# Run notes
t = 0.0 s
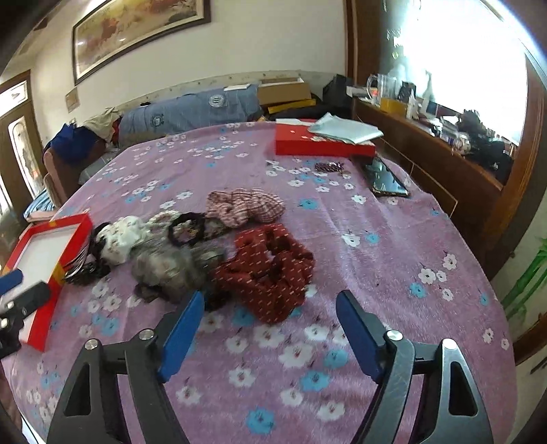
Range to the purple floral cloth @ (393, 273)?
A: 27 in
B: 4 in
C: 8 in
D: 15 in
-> C: 8 in
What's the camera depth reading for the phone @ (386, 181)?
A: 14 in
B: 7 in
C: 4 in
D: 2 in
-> A: 14 in
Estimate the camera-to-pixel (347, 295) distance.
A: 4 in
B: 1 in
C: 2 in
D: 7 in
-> A: 4 in
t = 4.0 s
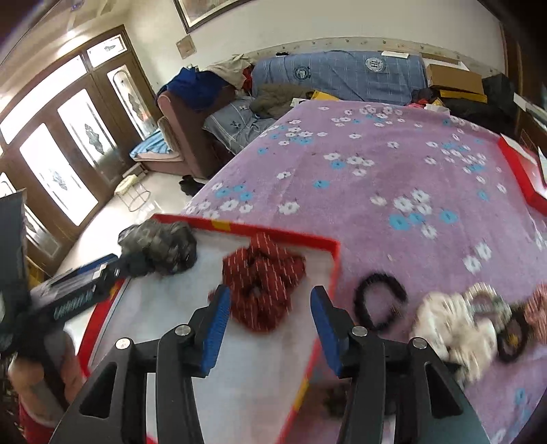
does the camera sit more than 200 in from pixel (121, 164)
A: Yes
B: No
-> B: No
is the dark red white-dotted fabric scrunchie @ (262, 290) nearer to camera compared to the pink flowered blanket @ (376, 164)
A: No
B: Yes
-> B: Yes
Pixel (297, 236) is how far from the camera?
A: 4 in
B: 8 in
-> B: 8 in
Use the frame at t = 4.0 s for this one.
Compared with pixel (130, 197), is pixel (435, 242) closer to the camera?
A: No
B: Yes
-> B: Yes
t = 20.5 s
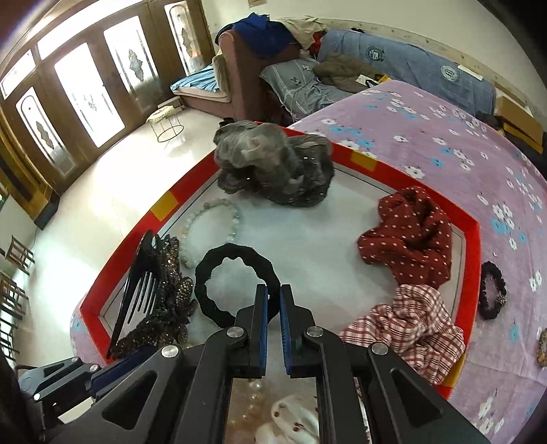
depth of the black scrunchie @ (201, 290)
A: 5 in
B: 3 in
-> A: 5 in
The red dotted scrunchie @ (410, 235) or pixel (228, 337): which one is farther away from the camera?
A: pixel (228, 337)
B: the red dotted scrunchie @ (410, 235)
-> B: the red dotted scrunchie @ (410, 235)
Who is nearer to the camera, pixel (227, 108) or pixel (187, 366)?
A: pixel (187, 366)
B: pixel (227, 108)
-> A: pixel (187, 366)
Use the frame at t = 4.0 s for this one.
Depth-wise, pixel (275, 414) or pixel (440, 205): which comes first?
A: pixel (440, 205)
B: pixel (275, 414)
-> B: pixel (275, 414)
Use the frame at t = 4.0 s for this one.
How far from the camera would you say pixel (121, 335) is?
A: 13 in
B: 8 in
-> B: 8 in
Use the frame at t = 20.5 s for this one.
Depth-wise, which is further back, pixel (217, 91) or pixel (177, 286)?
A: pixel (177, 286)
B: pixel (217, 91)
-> B: pixel (217, 91)
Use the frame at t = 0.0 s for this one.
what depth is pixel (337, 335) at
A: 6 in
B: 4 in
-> A: 6 in
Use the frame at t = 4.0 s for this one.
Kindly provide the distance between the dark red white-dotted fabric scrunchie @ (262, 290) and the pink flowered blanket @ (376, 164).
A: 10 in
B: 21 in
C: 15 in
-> A: 10 in
